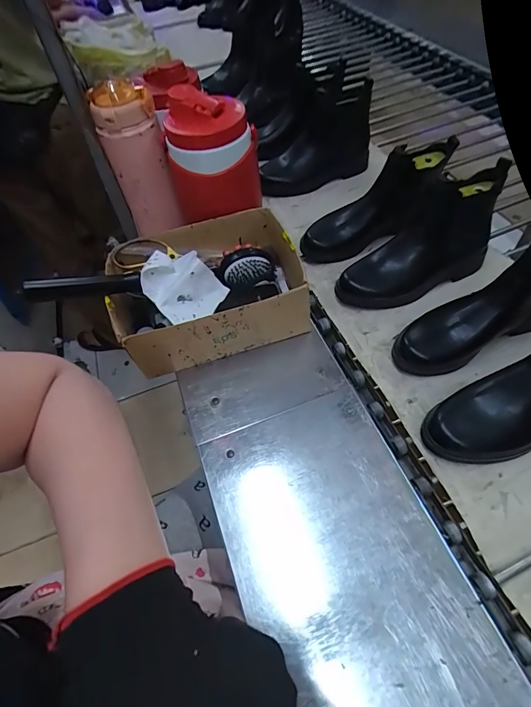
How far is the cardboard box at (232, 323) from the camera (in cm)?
60.3
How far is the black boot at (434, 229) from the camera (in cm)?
61.6
